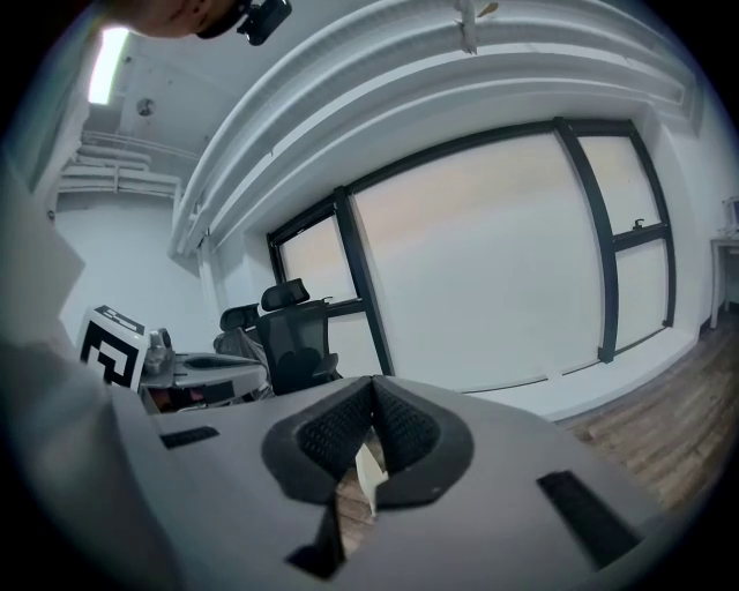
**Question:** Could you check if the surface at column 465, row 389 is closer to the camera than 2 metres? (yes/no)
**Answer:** Yes.

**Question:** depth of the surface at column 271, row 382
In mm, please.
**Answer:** Approximately 986 millimetres.

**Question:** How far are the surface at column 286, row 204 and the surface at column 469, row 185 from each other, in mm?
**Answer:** Approximately 1328 millimetres.

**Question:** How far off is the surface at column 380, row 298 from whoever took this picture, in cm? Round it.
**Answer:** Approximately 128 centimetres.

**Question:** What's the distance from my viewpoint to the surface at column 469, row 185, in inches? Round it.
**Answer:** Approximately 36 inches.

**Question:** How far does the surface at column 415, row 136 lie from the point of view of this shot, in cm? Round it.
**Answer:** Approximately 81 centimetres.

